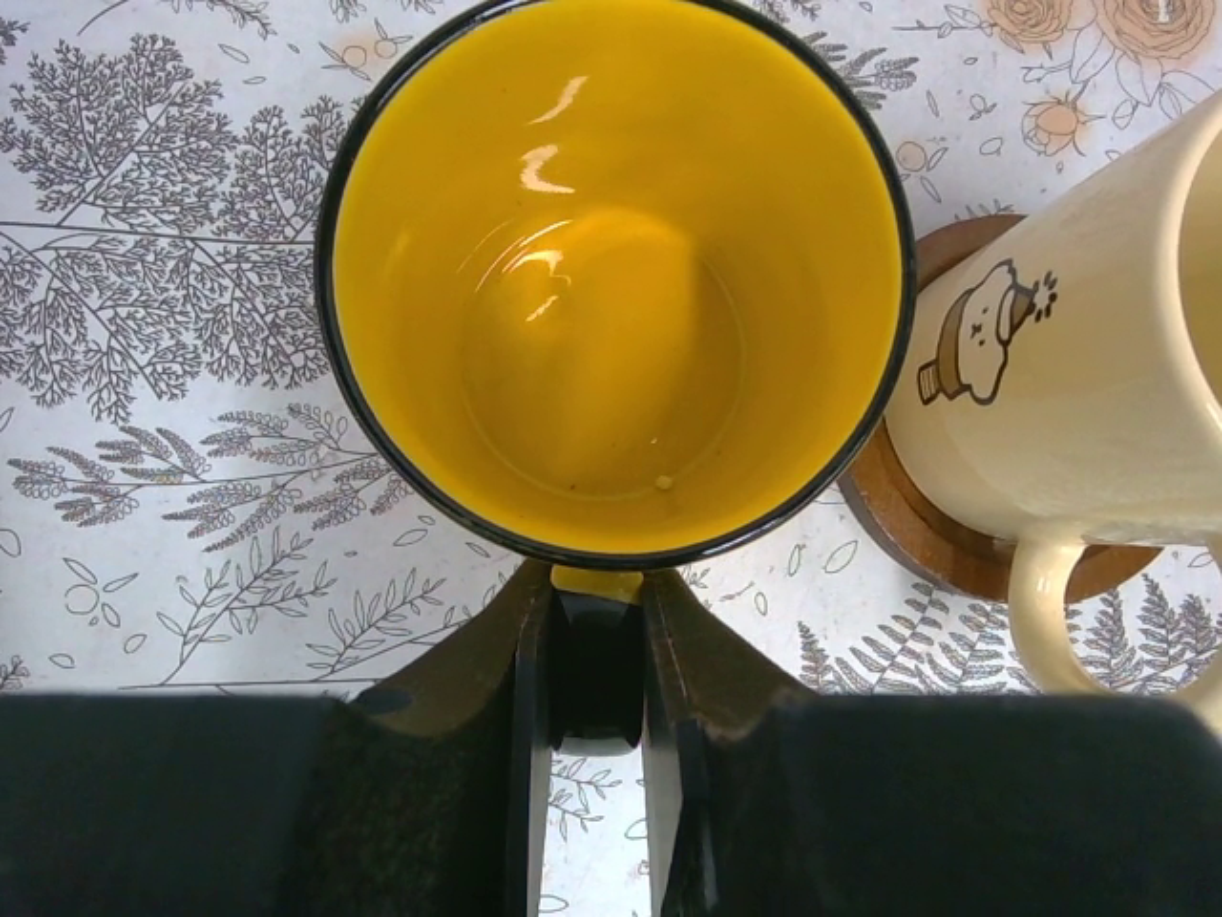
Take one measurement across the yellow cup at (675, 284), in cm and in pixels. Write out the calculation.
Actual size ≈ 8.5 cm
Edges: (319, 284), (911, 284)
Size in pixels = 911 - 319 = 592 px
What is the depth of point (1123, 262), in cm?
11.5
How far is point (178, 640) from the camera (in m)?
0.190
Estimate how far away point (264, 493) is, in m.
0.195
